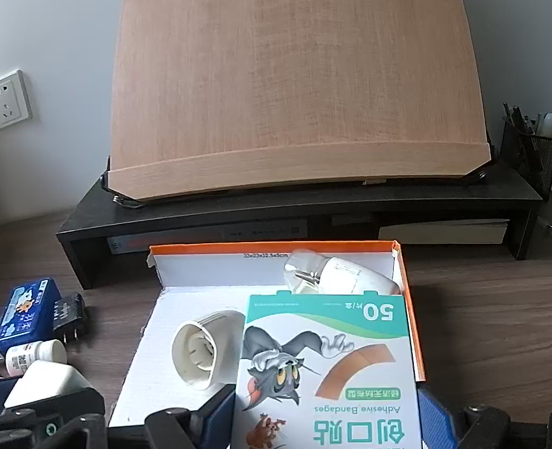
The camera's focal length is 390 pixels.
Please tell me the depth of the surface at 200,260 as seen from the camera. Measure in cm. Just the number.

35.4

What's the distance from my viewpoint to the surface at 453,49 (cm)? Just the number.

35.6

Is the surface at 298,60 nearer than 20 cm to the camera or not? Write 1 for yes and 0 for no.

0

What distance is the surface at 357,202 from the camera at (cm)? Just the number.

33.3

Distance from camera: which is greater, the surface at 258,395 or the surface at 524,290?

surface at 524,290

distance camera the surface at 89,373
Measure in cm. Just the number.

29.6

